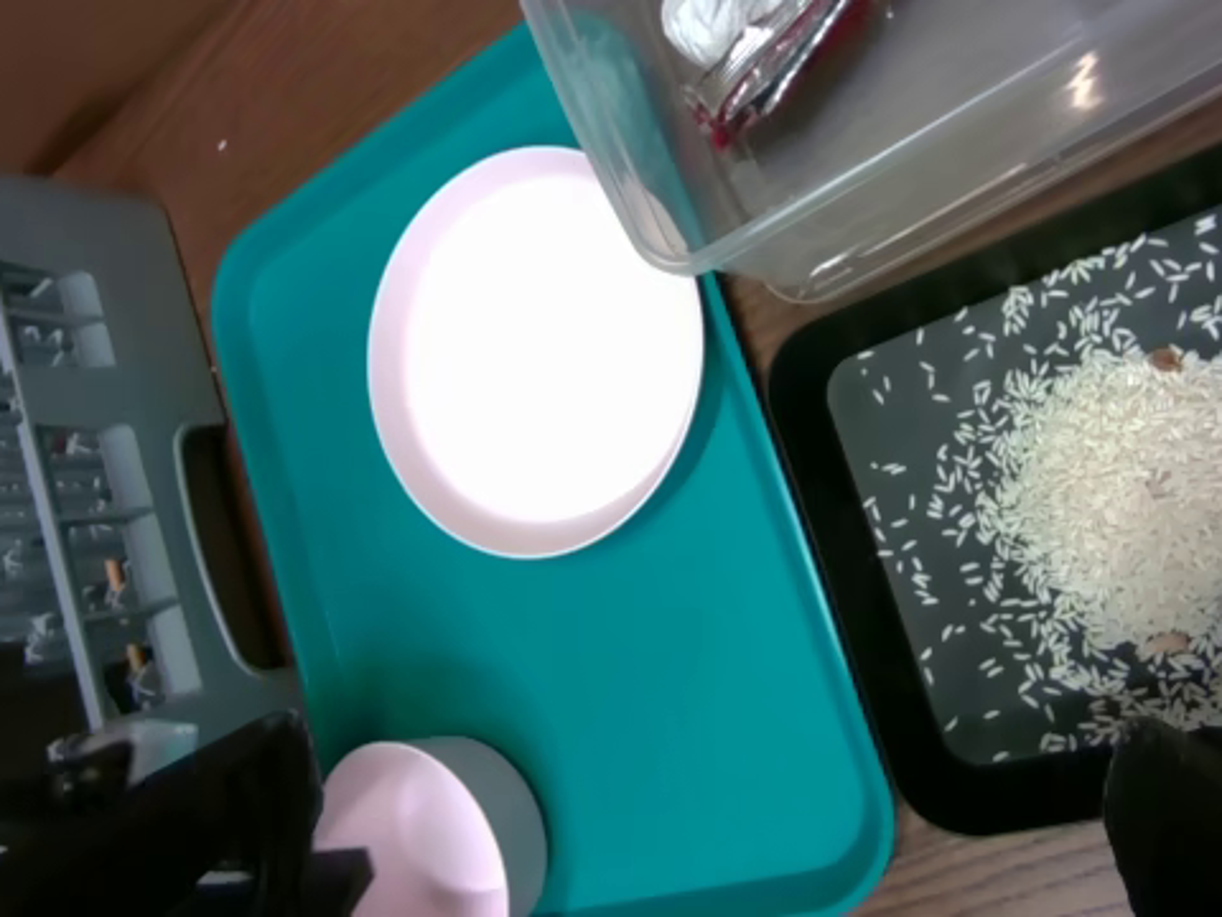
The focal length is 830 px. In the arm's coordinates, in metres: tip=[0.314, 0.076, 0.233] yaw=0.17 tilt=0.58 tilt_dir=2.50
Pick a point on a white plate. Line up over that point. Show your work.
White plate: pixel (538, 332)
Spot straight below the gripper: (969, 538)
Offset right in the image ≈ -0.198 m
Offset up in the image ≈ 0.088 m
Image right, in the arm's axes = (cos(yaw), sin(yaw)) = (cos(0.17), sin(0.17)) = (0.986, 0.169)
Image up, in the arm's axes = (-sin(yaw), cos(yaw)) = (-0.169, 0.986)
Move = offset right * image right + offset up * image up = -0.198 * (0.986, 0.169) + 0.088 * (-0.169, 0.986) = (-0.210, 0.053) m
Target = tip + move = (0.314, 0.076) + (-0.210, 0.053) = (0.104, 0.129) m
Distance to move = sqrt((-0.210)^2 + 0.053^2) = 0.217 m
Lined up before moving (within 0.02 m)? 0.217 >= 0.02, so no
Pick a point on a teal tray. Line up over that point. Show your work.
Teal tray: pixel (632, 661)
Spot straight below the gripper: (969, 538)
Offset right in the image ≈ -0.147 m
Offset up in the image ≈ -0.064 m
Image right, in the arm's axes = (cos(yaw), sin(yaw)) = (cos(0.17), sin(0.17)) = (0.986, 0.169)
Image up, in the arm's axes = (-sin(yaw), cos(yaw)) = (-0.169, 0.986)
Move = offset right * image right + offset up * image up = -0.147 * (0.986, 0.169) + (-0.064) * (-0.169, 0.986) = (-0.134, -0.088) m
Target = tip + move = (0.314, 0.076) + (-0.134, -0.088) = (0.180, -0.012) m
Distance to move = sqrt((-0.134)^2 + (-0.088)^2) = 0.160 m
Lined up before moving (within 0.02 m)? 0.160 >= 0.02, so no
